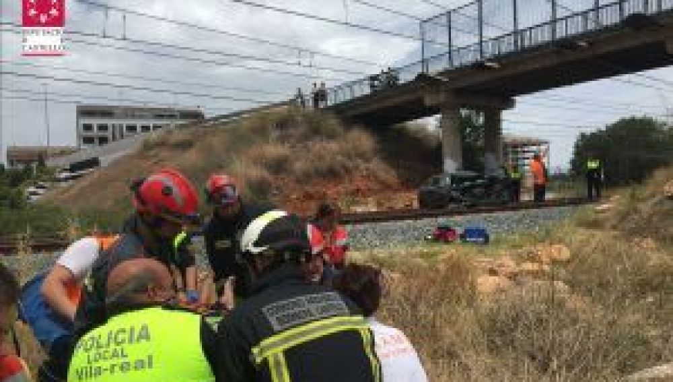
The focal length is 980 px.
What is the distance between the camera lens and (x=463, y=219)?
21.5 m

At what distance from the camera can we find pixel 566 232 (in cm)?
1816

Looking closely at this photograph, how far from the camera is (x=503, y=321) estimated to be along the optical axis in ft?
27.6

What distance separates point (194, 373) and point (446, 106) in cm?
4813

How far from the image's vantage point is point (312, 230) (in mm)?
5328

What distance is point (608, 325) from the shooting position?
801 centimetres

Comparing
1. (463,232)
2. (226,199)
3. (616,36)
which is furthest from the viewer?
(616,36)

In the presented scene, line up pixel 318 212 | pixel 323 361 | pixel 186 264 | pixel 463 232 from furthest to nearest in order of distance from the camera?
pixel 463 232, pixel 318 212, pixel 186 264, pixel 323 361

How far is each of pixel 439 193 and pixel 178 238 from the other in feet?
99.3

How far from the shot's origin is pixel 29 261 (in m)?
11.3

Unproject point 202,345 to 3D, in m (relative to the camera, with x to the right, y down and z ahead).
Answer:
(-0.42, 0.48, 3.06)

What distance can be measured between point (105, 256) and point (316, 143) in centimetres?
4704

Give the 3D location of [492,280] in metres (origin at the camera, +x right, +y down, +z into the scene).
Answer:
(1.95, 1.12, 12.34)

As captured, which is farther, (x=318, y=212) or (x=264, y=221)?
(x=318, y=212)

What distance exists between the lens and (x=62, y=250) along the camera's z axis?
1411 centimetres

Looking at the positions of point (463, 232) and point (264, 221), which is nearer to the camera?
point (264, 221)

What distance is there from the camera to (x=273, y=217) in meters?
3.38

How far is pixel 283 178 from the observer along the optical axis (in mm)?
47594

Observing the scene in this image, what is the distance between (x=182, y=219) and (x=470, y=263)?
850 cm

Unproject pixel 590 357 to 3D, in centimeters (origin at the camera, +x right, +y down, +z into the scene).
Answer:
(195, 127, 754)

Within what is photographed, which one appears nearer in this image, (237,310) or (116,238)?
(237,310)

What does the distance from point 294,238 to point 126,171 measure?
5150 centimetres

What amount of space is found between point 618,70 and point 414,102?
36.7ft
